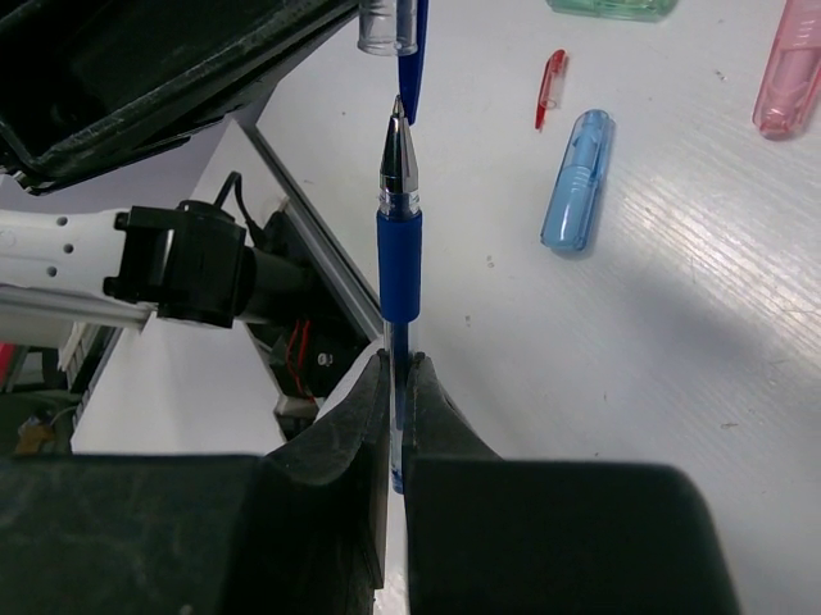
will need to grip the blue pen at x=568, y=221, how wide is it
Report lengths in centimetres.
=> 2.5 cm
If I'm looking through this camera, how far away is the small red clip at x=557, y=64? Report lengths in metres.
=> 0.320 m
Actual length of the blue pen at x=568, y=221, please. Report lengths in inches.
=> 3.3 in
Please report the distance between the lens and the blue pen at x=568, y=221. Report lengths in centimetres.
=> 28.5 cm
